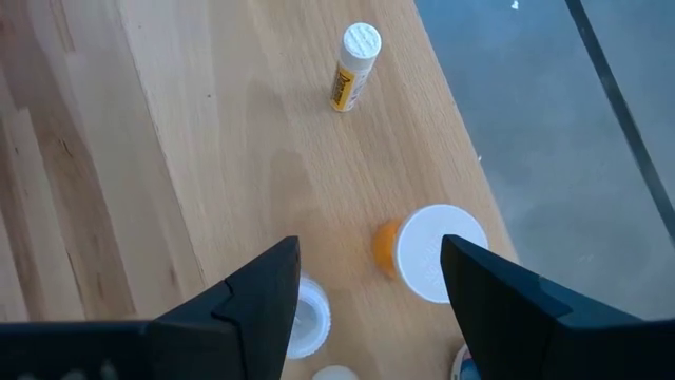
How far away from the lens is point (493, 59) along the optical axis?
4.493 ft

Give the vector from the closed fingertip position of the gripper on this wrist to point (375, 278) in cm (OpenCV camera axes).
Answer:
(1.0, 3.7, 10.7)

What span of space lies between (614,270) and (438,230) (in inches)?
62.71

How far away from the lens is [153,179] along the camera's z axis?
342mm

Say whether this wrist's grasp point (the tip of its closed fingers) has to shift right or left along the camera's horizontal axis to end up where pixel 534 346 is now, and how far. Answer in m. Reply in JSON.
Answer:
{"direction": "right", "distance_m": 0.025}

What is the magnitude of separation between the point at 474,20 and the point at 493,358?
5.168 ft

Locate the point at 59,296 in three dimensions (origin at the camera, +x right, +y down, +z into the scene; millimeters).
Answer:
(-265, 98, 315)

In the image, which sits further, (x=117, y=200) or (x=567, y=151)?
(x=567, y=151)

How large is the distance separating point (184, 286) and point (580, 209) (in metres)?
1.495

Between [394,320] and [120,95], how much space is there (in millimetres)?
345

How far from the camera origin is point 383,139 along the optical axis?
0.749ft

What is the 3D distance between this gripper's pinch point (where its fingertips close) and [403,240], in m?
0.051

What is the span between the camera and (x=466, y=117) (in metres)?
1.312

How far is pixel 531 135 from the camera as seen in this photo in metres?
1.350

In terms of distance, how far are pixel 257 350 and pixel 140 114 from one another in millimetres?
358

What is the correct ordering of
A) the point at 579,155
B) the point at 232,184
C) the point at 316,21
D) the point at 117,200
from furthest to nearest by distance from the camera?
the point at 579,155 > the point at 117,200 > the point at 316,21 > the point at 232,184

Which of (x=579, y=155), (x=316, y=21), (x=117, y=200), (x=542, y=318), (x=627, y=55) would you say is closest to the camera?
(x=542, y=318)

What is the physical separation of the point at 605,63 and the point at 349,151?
175.0 cm

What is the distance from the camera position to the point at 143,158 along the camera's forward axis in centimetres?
34.3

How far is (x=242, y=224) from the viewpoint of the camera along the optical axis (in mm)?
208

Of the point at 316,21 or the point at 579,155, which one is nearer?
the point at 316,21

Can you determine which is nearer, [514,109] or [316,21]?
[316,21]

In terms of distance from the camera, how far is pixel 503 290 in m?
0.073

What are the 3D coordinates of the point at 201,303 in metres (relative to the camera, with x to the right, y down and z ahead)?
(-0.026, 0.021, 0.064)

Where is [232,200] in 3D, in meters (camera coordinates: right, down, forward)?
(-0.068, 0.006, 0.209)

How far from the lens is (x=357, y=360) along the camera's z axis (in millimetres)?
208

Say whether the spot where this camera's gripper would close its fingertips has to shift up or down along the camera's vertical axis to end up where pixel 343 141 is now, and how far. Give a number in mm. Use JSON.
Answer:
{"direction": "up", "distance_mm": 50}
